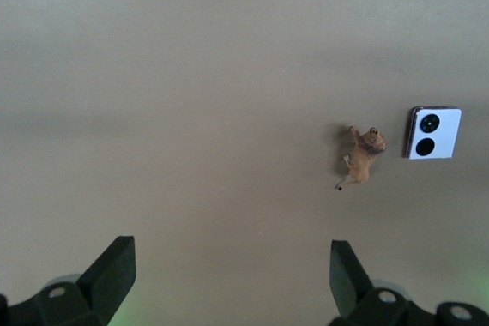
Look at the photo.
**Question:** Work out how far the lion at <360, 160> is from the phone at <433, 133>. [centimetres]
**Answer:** Roughly 13.3 cm.

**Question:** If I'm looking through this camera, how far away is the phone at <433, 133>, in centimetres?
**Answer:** Roughly 51.4 cm.

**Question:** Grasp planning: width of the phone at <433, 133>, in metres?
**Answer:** Roughly 0.080 m.

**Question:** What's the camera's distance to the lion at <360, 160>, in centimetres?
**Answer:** Roughly 48.6 cm.

